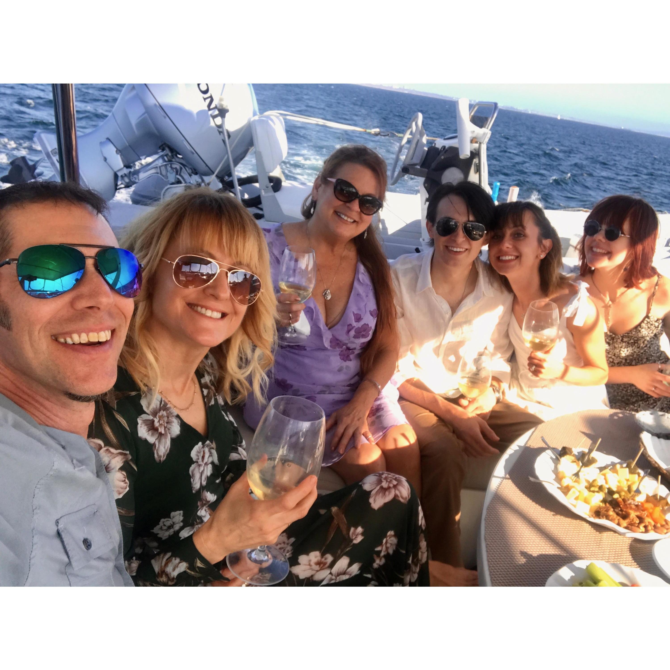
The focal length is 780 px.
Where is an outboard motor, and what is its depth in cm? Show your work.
Pixel: (163, 138)
Edge pixels: (53, 168), (256, 114)
Size in the image = √((256 - 53)² + (168 - 114)²) = 210 px
Physical size ≈ 81.6 cm
Depth = focal length × physical size / size in the image = 780 × 81.6 / 210 = 303.1 cm
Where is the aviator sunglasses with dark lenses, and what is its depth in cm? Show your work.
Pixel: (210, 272)
Edge pixels: (163, 259), (260, 290)
Size in the image = √((260 - 163)² + (290 - 259)²) = 102 px
Physical size ≈ 16.7 cm
Depth = focal length × physical size / size in the image = 780 × 16.7 / 102 = 127.7 cm
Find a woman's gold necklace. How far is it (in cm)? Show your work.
Pixel: (327, 288)
Edge pixels: (308, 224), (331, 297)
Size in the image = √((331 - 308)² + (297 - 224)²) = 77 px
Physical size ≈ 16.8 cm
Depth = focal length × physical size / size in the image = 780 × 16.8 / 77 = 170.2 cm
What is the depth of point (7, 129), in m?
2.763
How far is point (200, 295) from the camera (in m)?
1.275
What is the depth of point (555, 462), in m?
1.343
